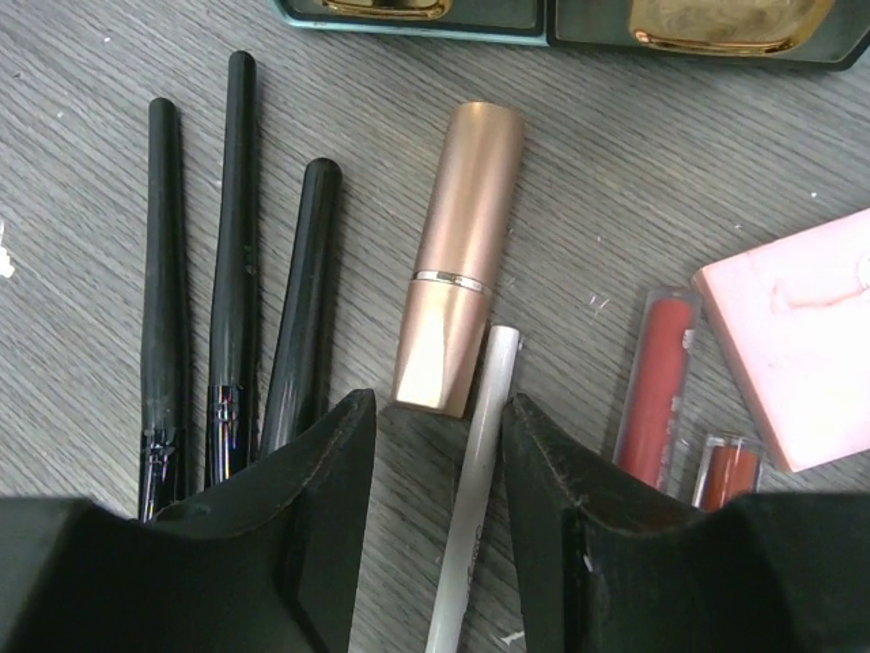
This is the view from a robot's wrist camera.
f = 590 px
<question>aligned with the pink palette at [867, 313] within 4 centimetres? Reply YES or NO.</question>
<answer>NO</answer>
